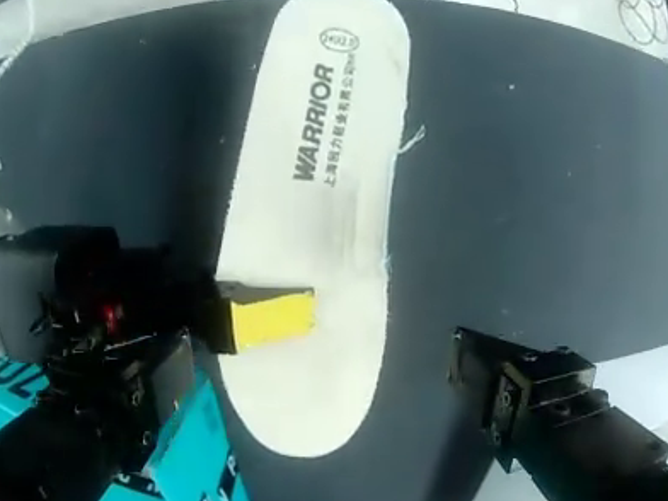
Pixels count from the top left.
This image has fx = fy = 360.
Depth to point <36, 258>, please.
Point <36, 258> sits about 0.123 m away.
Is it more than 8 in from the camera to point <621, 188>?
Yep.
